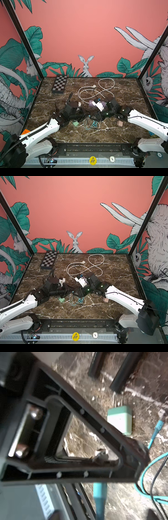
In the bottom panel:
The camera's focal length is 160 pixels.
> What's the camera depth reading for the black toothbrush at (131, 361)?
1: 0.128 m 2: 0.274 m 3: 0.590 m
2: 0.274 m
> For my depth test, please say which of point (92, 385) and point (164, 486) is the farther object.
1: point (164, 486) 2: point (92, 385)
2: point (92, 385)
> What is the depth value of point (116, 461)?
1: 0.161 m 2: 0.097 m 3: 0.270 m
2: 0.097 m
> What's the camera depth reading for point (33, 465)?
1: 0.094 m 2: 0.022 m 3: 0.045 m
1: 0.094 m
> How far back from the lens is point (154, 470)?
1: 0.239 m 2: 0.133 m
1: 0.239 m
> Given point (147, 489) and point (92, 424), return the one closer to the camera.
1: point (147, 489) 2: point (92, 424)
2: point (92, 424)
